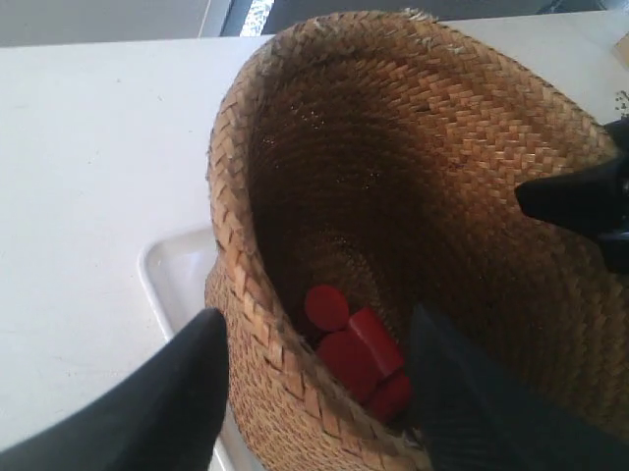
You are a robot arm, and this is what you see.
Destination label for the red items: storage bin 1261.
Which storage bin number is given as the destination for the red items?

The red items are to go to storage bin 1261.

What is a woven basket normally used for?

It is normally used for storing or carrying items.

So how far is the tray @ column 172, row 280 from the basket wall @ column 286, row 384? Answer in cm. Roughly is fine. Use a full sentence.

Measured in 3D, the distance from the tray @ column 172, row 280 to the basket wall @ column 286, row 384 is 28 cm.

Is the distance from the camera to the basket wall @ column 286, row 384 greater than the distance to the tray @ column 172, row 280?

no

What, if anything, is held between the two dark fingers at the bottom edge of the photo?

Nothing graspable is clearly held; the basket's rim lies between them.

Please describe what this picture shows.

The picture shows a tilted brown woven container with several red objects inside, on a white surface, with dark gripper fingers at the bottom edge and another dark object at the right.

